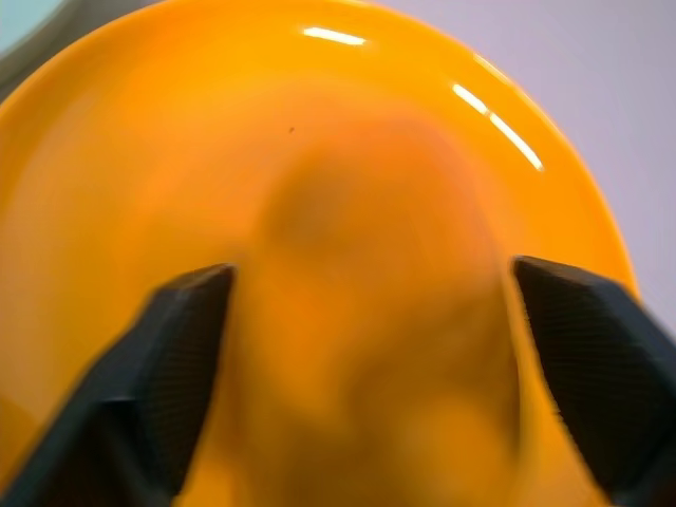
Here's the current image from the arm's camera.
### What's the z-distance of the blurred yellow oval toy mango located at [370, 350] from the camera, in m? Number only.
0.090

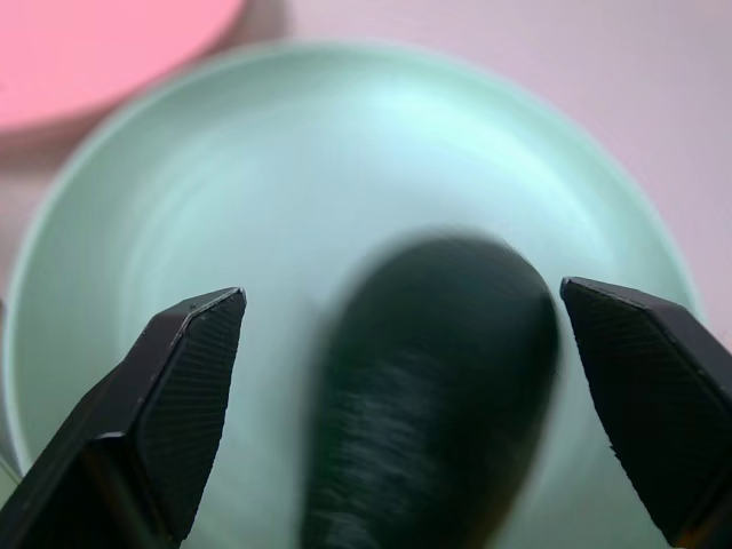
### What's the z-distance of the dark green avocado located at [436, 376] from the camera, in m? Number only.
0.087

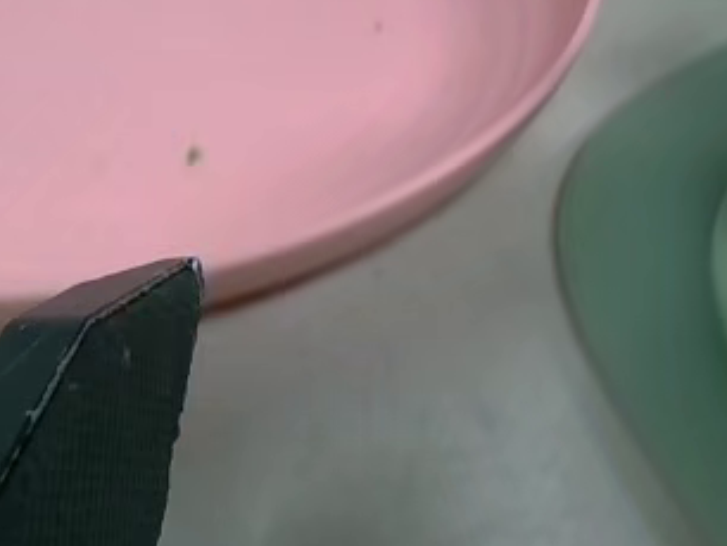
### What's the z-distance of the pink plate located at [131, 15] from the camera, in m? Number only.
0.220

